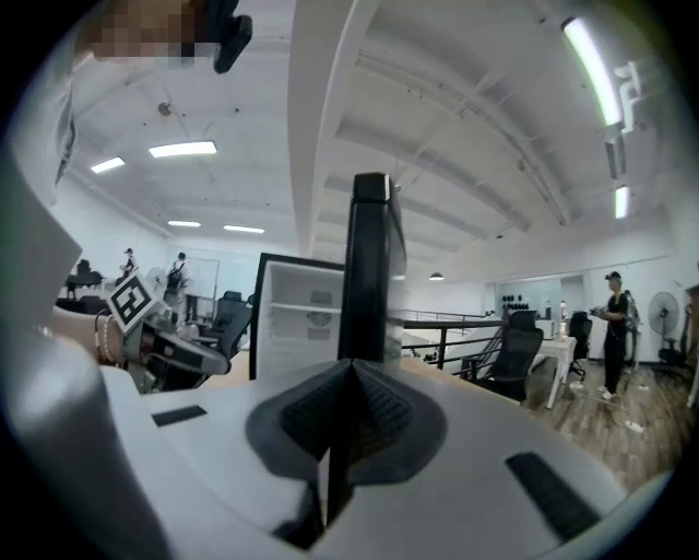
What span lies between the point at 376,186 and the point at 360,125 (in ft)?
9.745

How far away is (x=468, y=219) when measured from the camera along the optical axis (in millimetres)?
4210

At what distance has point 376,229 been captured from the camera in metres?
0.125

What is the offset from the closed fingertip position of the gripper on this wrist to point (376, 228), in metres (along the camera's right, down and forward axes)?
(0.026, -0.093, 0.019)

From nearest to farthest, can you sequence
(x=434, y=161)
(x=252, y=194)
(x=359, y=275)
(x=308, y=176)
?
(x=359, y=275) → (x=308, y=176) → (x=434, y=161) → (x=252, y=194)

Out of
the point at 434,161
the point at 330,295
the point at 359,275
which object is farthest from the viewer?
the point at 434,161

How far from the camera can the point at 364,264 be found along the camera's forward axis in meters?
0.121

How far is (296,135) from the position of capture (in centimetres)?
88.5

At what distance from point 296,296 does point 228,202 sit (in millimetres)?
5811

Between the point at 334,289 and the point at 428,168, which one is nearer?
the point at 334,289

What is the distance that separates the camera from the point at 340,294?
2.286 ft

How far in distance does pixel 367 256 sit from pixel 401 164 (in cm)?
354.5

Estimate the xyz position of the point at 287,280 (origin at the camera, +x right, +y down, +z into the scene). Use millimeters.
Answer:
(-247, 4, 609)

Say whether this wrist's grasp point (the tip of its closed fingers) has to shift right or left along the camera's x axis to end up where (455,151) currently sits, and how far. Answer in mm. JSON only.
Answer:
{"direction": "right", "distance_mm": 1754}

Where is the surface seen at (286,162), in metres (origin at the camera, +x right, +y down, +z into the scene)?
(-1.385, -2.476, 2.932)

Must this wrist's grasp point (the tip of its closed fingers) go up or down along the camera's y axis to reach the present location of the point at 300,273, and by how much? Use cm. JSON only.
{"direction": "up", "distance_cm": 7.2}

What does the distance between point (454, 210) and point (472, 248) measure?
254.3 centimetres

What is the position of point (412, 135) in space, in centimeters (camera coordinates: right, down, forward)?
(95.9, -230.5, 205.1)

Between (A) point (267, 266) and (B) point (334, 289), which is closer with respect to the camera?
(A) point (267, 266)

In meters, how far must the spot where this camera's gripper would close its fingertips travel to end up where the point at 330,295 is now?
0.583

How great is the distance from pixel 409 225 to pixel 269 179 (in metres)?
4.299

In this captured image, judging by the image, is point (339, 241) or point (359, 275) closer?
point (359, 275)

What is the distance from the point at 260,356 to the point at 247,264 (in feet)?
19.222

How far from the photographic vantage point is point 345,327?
11.7cm

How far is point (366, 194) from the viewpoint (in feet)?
0.422

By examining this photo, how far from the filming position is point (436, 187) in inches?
127.94

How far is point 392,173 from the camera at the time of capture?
308.7 cm
